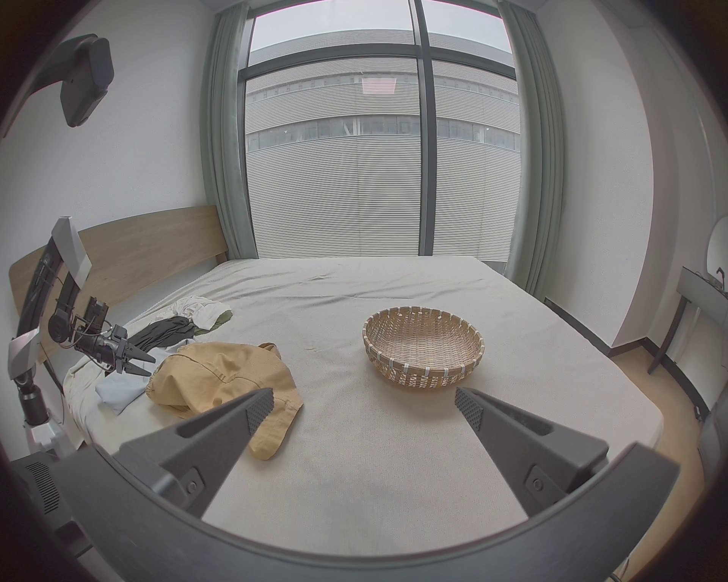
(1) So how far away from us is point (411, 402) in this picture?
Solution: ~34.4 centimeters
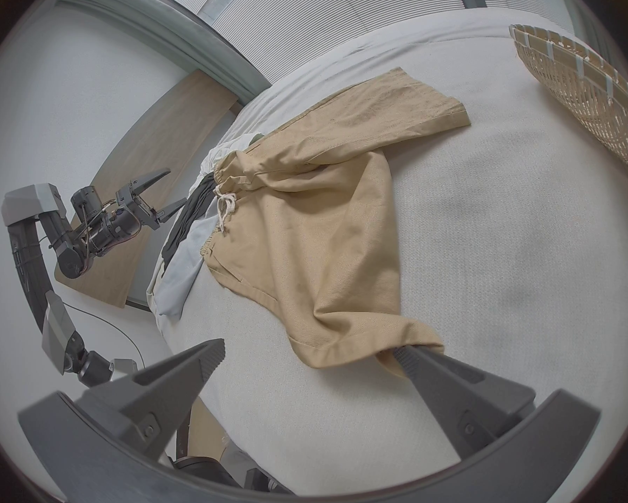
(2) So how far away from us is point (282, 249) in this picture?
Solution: ~17.4 centimeters
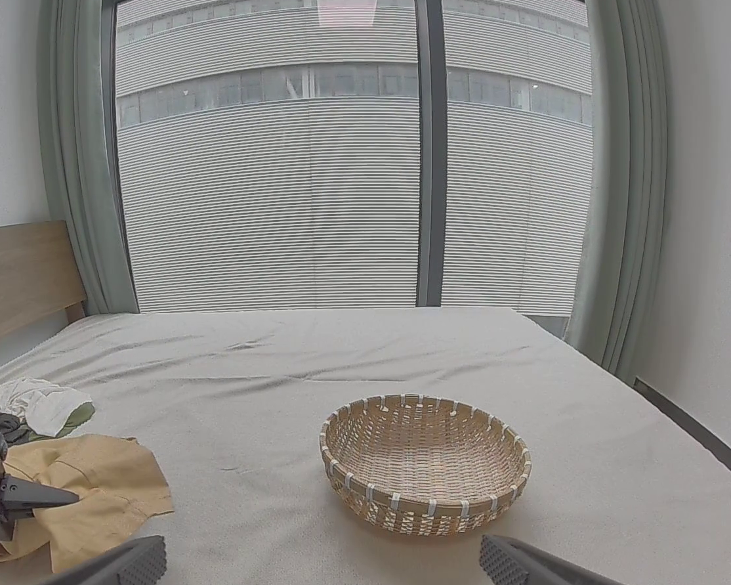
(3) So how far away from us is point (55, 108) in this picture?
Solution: ~108.8 centimeters
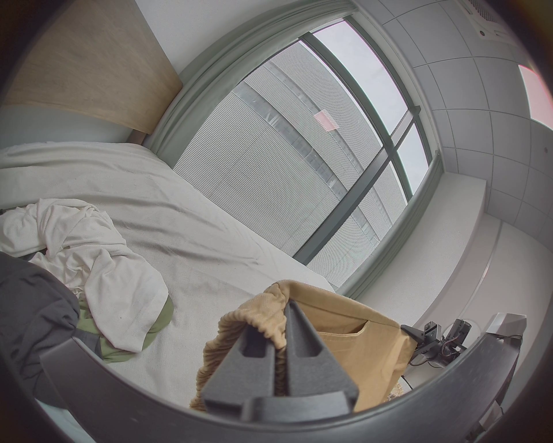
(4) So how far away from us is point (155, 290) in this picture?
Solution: ~19.9 centimeters
